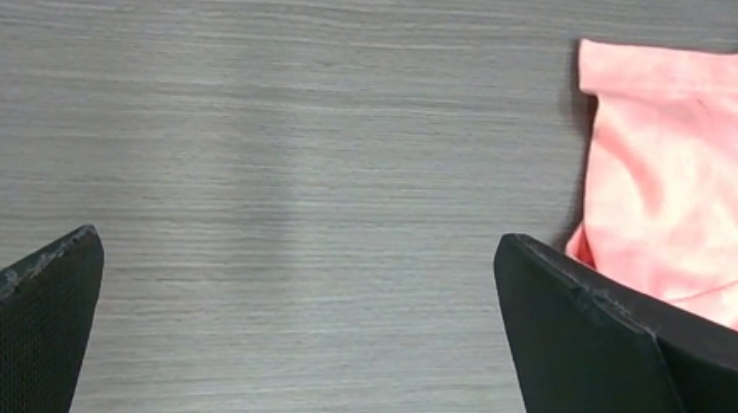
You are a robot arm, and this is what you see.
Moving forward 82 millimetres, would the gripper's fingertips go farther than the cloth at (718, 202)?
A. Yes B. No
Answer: B.
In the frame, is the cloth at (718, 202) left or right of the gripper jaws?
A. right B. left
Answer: A.
